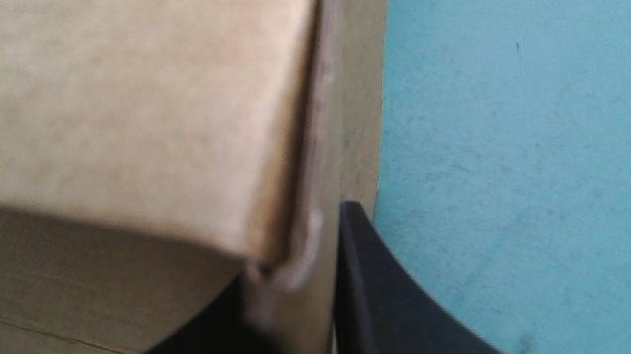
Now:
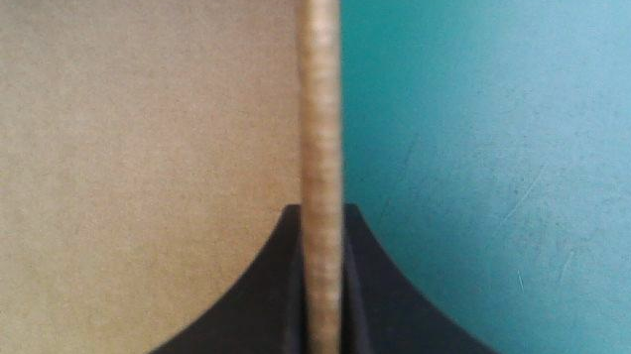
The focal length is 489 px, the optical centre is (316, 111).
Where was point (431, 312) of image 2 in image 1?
on the gripper
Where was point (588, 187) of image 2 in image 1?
[416, 146]
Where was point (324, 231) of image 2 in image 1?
moved
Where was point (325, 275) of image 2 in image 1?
moved
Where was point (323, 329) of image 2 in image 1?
moved
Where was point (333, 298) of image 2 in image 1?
moved
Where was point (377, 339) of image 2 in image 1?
on the gripper
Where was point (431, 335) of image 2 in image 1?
on the gripper
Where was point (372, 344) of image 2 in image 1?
on the gripper
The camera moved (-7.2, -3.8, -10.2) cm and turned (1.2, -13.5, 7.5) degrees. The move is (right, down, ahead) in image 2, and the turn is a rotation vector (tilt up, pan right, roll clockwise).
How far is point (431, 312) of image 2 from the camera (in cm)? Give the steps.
Match in image 1: it moves with the camera, so can't triangulate
Estimated depth: about 7.6 cm
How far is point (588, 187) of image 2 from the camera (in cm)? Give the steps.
Match in image 1: (416, 146)
Lens distortion: small
Without the rotation = (416, 146) rotated by (-1.2, 13.5, -7.5) degrees = (549, 137)
Disparity in y = 137 - 187 = -50 px
Pixels from centre = 137 - 111 = 26 px
Depth = (focal length * move down - pixels from centre * move ahead) / disparity = (489 * (-3.8) - 26 * (-10.2)) / (-50) = (-1858.2 - (-265.2)) / (-50) = -1593 / (-50) = 31.9 cm
